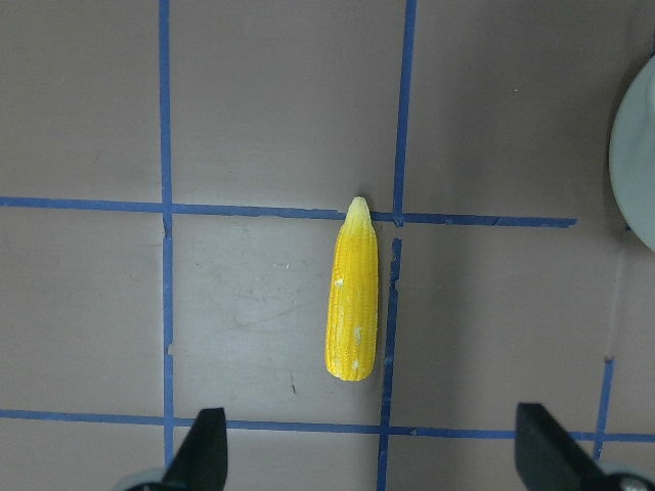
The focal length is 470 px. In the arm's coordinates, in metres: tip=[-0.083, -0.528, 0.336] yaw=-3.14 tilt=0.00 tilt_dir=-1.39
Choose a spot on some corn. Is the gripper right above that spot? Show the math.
Corn: at (351, 331)
Spot straight below the gripper: (346, 274)
Offset right in the image ≈ 0.004 m
Offset up in the image ≈ -0.056 m
Image right, in the arm's axes = (cos(yaw), sin(yaw)) = (cos(-3.14), sin(-3.14)) = (-1.000, -0.002)
Image up, in the arm's axes = (-sin(yaw), cos(yaw)) = (0.002, -1.000)
Move = offset right * image right + offset up * image up = 0.004 * (-1.000, -0.002) + (-0.056) * (0.002, -1.000) = (-0.004, 0.056) m
New position = tip + move = (-0.083, -0.528) + (-0.004, 0.056) = (-0.087, -0.472) m
Length of the move = sqrt((-0.004)^2 + 0.056^2) = 0.056 m
Lined up (within 0.02 m)? 0.056 >= 0.02, so no
